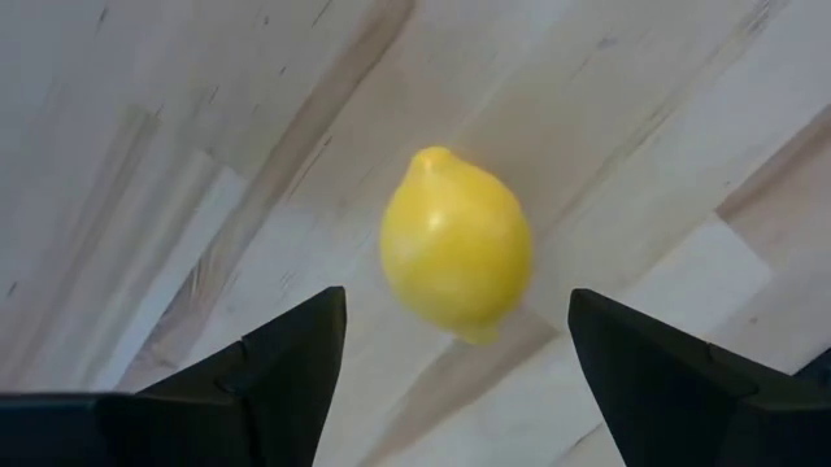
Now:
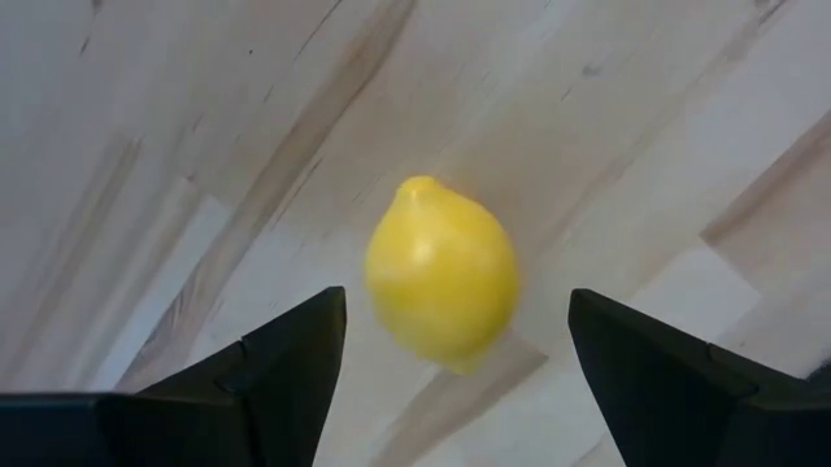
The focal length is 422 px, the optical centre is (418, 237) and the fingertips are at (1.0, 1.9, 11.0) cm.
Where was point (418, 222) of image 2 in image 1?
[433, 193]
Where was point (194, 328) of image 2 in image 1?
[209, 302]
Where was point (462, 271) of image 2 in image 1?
[476, 242]
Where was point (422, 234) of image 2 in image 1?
[436, 205]
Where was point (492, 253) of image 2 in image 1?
[505, 225]
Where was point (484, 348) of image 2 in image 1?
[497, 319]
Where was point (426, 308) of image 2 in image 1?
[439, 278]
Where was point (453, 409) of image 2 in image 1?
[466, 380]
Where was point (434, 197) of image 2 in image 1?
[448, 168]
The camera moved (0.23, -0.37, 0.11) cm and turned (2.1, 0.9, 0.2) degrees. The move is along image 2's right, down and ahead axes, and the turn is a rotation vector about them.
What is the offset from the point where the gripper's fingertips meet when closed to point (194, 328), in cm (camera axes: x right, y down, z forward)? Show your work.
Match in image 1: (209, 302)
Lens distortion: small
With the camera's turn undone = (209, 302) rotated by (-2.1, -0.9, -0.2) degrees = (200, 319)
Disparity in y = 319 - 328 = -9 px, too small to triangulate
Depth ≈ 14.7 cm
Right of the camera = (x - centre x) · depth / focal length = (194 - 418) · 14.7 / 422 = -7.8 cm
Down from the camera = (y - centre y) · depth / focal length = (328 - 237) · 14.7 / 422 = 3.2 cm
From the fingertips = (right, down, depth) - fingertips = (-7.8, 3.2, 14.7) - (1.0, 1.9, 11.0) = (-8.8, 1.3, 3.7) cm
Is that point where the fingertips would close? no
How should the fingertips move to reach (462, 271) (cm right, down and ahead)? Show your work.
Match in image 1: (476, 242)
Lens distortion: small
With the camera's turn undone = (476, 242) rotated by (-2.1, -0.9, -0.2) degrees = (469, 257)
Disparity in y = 257 - 271 = -14 px
Pixels from centre = 257 - 237 = 20 px
Depth = (focal length · move down - pixels from centre · move ahead) / disparity = (422 · (-0.37) - 20 · 0.11) / (-14) = (-156.14 - 2.2) / (-14) = -158.34 / (-14) = 11.3 cm
Right of the camera = (x - centre x) · depth / focal length = (462 - 418) · 11.3 / 422 = 1.2 cm
Down from the camera = (y - centre y) · depth / focal length = (271 - 237) · 11.3 / 422 = 0.9 cm
From the fingertips = (right, down, depth) - fingertips = (1.2, 0.9, 11.3) - (1.0, 1.9, 11.0) = (0.2, -1.0, 0.3) cm
Is that point where the fingertips would close? maybe
